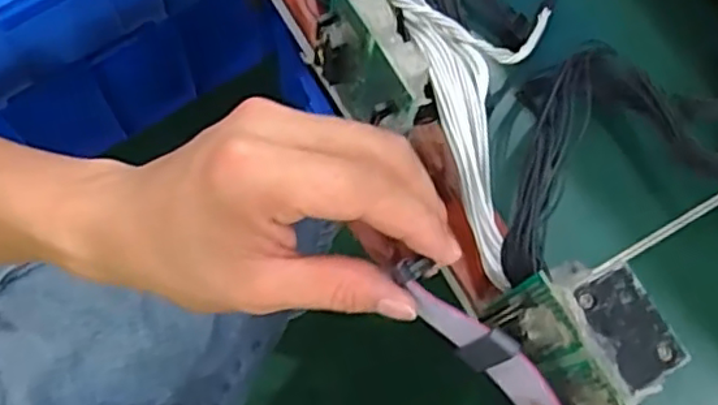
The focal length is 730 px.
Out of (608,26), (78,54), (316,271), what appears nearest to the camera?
(316,271)

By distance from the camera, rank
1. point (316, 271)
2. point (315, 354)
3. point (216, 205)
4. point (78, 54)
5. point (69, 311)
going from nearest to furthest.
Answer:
point (216, 205) → point (316, 271) → point (69, 311) → point (78, 54) → point (315, 354)

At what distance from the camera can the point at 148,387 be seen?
1.642ft

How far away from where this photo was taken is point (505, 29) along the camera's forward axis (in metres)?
0.37

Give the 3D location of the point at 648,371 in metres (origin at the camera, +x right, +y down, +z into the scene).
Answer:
(0.097, 0.057, 0.249)

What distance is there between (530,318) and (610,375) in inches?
1.35

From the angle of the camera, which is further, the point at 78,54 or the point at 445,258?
the point at 78,54

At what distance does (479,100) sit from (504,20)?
0.240 ft

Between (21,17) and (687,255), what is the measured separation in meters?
0.64

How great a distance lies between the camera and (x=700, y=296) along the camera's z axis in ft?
1.14

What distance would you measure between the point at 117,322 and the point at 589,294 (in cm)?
32.6

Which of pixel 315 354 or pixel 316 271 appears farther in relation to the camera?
pixel 315 354

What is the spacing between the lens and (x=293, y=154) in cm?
24.8

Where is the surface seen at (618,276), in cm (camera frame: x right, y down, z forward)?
(9.0, 2.6, 25.9)

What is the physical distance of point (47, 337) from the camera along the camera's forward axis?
0.44m

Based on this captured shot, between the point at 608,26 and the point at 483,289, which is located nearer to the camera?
the point at 483,289

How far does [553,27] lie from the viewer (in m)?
0.37

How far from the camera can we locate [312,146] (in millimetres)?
256

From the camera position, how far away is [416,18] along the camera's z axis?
1.057 ft

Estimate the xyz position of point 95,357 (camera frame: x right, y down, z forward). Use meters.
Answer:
(-0.168, 0.099, 0.463)

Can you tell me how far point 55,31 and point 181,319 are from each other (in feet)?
1.36

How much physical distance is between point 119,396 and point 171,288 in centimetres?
24.5

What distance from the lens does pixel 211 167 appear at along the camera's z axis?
0.801 ft
